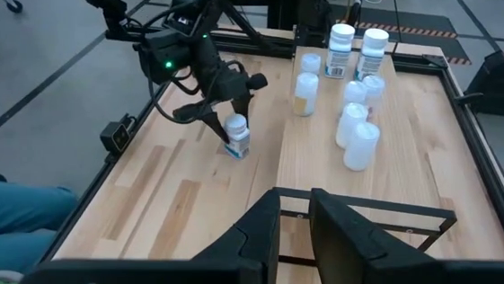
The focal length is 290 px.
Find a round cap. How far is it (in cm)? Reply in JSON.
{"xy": [376, 36], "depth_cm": 48.1}
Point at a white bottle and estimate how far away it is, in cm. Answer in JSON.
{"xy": [342, 31], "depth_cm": 48.8}
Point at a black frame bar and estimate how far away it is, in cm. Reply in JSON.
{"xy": [424, 65], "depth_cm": 83.5}
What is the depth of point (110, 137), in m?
0.544
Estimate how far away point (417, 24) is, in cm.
298.0
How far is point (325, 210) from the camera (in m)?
0.084
